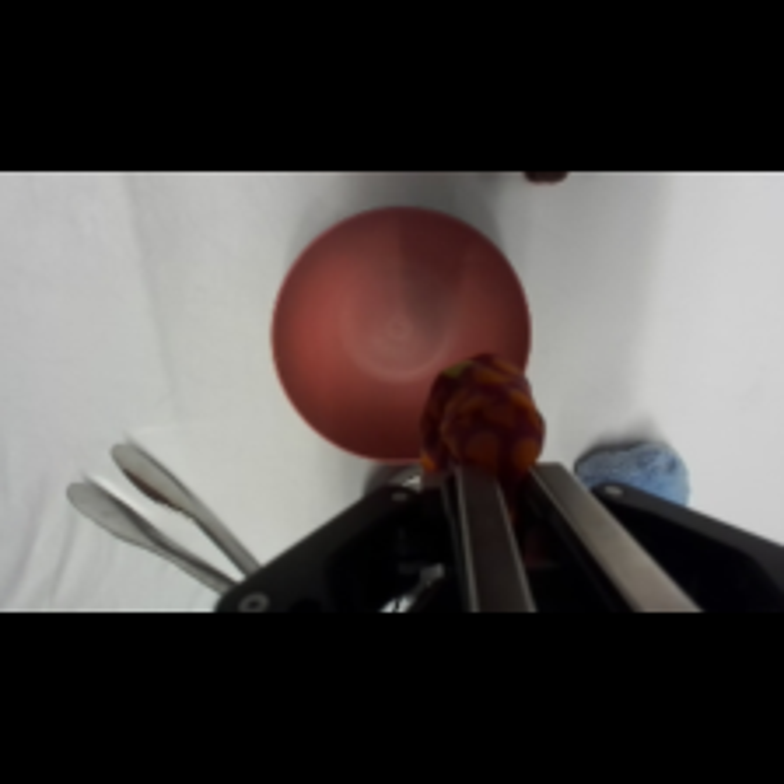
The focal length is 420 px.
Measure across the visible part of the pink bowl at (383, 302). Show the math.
Real span ~ 17.1 cm
Opposite edges: (296, 408), (492, 244)
Span in pixels = sqrt((492 - 296)**2 + (408 - 244)**2) = 256 px
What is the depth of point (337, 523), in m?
0.10
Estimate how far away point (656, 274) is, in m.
0.32
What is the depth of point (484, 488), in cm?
10.5
